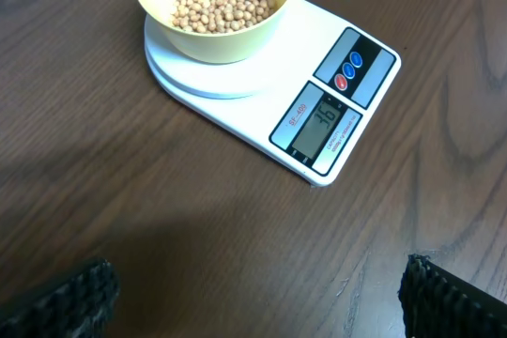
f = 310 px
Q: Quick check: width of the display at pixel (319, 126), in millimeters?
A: 20 millimeters.
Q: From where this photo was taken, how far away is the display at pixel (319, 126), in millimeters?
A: 250 millimeters.
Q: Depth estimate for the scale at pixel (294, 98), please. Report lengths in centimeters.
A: 25.4 centimeters.
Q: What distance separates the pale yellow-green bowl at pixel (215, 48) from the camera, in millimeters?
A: 216 millimeters.
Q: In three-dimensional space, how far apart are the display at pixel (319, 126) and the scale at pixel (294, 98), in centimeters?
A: 3.2 centimeters.
